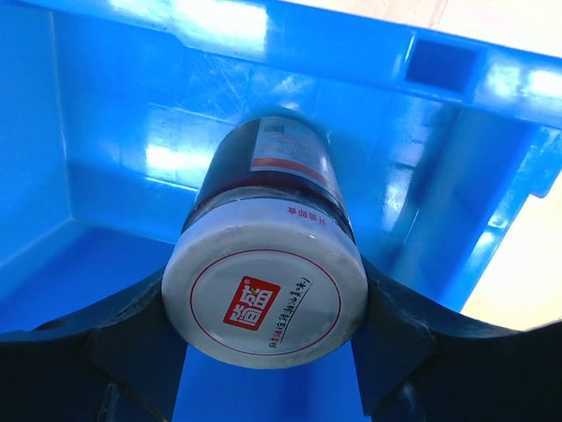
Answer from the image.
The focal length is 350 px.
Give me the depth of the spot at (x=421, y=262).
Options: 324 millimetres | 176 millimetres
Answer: 176 millimetres
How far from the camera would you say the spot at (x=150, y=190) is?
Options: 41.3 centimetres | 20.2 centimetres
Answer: 20.2 centimetres
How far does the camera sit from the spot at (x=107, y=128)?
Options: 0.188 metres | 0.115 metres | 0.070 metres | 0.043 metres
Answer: 0.188 metres
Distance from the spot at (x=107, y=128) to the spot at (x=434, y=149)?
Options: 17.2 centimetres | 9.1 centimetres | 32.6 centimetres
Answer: 17.2 centimetres
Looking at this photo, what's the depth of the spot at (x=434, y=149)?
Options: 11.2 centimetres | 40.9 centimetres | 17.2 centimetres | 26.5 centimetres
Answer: 17.2 centimetres
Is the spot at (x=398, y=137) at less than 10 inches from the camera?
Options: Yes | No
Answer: Yes
